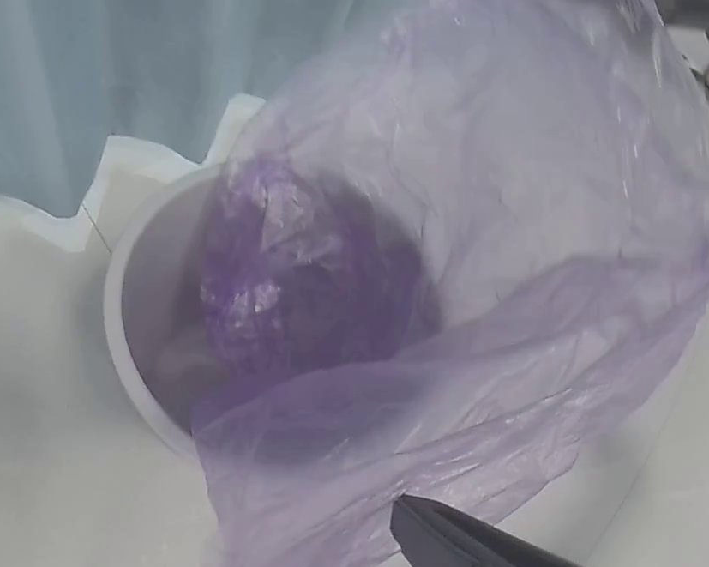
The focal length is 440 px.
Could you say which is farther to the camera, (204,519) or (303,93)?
(204,519)

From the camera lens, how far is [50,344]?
0.400m

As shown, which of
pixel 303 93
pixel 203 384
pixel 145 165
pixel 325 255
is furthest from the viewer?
pixel 145 165

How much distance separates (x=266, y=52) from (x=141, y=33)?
197 millimetres

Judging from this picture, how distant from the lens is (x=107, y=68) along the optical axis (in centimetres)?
43.1

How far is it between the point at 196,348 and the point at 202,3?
0.361 metres

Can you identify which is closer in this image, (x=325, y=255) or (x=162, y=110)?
(x=325, y=255)

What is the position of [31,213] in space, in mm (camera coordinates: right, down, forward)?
(-403, -96, 459)

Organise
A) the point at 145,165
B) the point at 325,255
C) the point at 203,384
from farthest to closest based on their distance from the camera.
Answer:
1. the point at 145,165
2. the point at 203,384
3. the point at 325,255

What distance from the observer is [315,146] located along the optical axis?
0.962 feet

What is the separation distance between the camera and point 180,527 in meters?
0.378

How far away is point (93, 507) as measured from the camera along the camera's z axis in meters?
0.350

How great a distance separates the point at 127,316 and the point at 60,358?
0.235 m

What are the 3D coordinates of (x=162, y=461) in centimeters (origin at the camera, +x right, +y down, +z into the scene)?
(-18.3, 18.4, 40.0)

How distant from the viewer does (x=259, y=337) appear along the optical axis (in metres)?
0.347

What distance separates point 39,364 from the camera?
15.21 inches

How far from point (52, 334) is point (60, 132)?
0.225m

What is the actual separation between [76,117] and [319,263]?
297mm

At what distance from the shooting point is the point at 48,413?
36.9 cm

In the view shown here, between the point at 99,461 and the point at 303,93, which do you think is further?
the point at 99,461

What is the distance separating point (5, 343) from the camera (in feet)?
1.241

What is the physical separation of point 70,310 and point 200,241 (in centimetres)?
22.0

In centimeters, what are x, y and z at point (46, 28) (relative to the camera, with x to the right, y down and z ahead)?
(-22.8, -21.4, 26.6)
